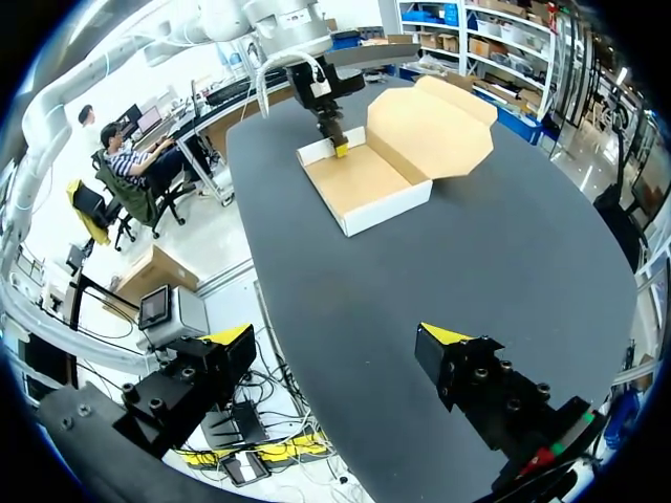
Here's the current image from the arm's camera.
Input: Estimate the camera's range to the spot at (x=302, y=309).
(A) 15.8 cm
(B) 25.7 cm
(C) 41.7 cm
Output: B
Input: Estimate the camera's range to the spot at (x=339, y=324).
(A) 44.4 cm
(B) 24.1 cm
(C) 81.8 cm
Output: B
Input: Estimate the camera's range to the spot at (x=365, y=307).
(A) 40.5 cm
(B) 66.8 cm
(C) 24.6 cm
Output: C
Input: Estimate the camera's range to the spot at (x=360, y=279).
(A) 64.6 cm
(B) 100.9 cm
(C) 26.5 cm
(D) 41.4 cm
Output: C
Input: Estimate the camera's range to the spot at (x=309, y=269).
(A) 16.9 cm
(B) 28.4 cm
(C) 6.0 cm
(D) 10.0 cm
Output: B
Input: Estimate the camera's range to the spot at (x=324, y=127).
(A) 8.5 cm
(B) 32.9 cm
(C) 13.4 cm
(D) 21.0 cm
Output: B
